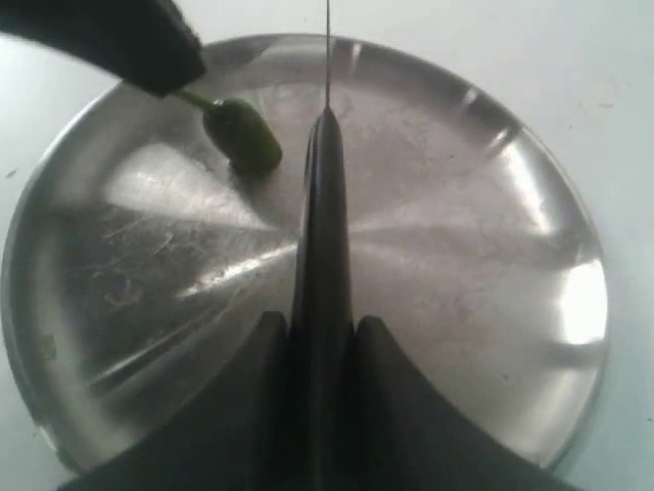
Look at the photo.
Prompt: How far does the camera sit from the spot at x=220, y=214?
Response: 23.5 centimetres

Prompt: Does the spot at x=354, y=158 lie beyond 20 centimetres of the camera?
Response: Yes

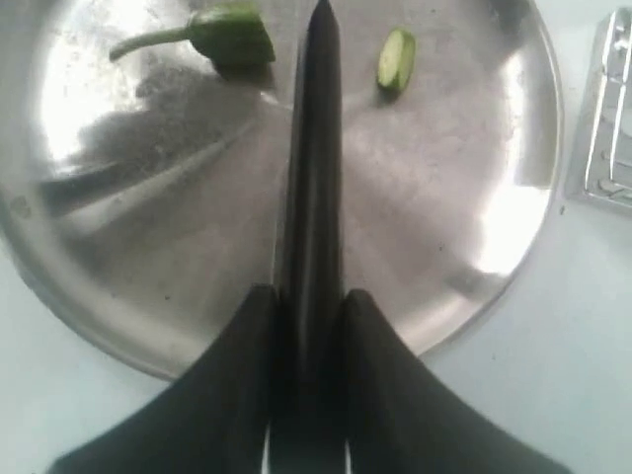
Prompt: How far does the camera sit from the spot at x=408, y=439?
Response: 6.4 centimetres

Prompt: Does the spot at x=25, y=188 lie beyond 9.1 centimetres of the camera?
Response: Yes

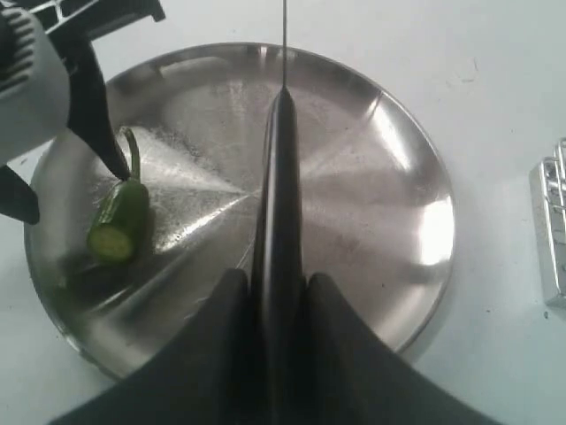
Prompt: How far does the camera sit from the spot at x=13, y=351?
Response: 22.4 centimetres

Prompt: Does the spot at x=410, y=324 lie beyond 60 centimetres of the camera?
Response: No

